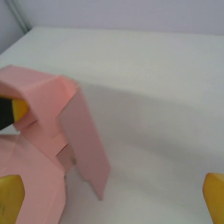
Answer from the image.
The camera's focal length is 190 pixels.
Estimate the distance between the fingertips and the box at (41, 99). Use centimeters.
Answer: The straight-line distance between the gripper tips and the box at (41, 99) is 11.1 cm.
